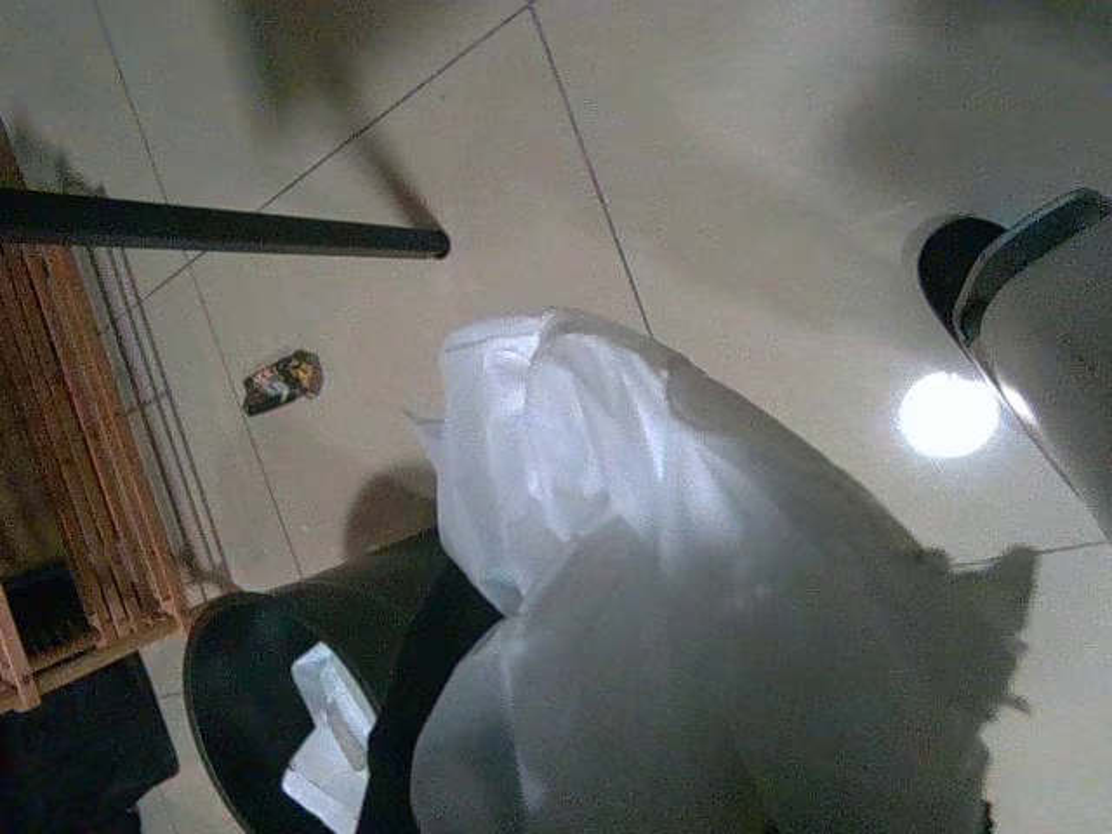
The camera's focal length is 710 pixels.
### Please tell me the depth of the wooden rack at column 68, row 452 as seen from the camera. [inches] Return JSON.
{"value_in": 37.1}

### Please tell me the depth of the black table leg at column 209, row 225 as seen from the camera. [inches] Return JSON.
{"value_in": 17.4}

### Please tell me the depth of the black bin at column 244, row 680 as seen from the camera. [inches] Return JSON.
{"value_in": 27.7}

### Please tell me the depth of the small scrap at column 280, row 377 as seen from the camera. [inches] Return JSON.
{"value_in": 32.8}

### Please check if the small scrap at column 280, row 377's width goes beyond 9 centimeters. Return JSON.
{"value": false}

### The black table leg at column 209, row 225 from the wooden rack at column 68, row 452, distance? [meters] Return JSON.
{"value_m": 0.686}

